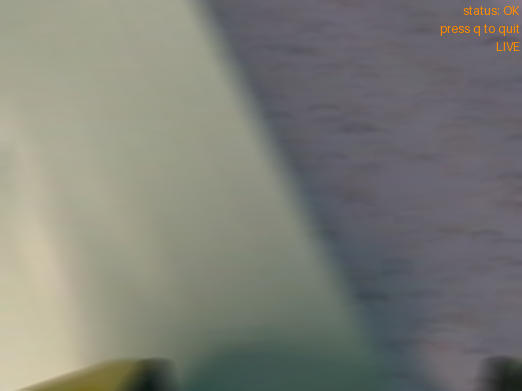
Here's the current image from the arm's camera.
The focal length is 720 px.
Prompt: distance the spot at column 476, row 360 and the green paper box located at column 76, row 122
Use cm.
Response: About 13.5 cm.

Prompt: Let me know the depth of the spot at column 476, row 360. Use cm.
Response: About 19.8 cm.

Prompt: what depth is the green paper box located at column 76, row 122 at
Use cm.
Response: The camera is 11.2 cm from the green paper box located at column 76, row 122.

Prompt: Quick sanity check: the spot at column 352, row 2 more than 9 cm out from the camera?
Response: yes

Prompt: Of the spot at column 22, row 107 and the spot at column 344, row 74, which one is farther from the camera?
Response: The spot at column 344, row 74, I'd say.

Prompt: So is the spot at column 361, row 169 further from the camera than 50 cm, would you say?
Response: no

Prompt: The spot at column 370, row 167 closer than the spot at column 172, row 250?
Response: no

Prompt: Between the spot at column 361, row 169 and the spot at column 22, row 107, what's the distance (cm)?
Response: Approximately 11.6 cm.

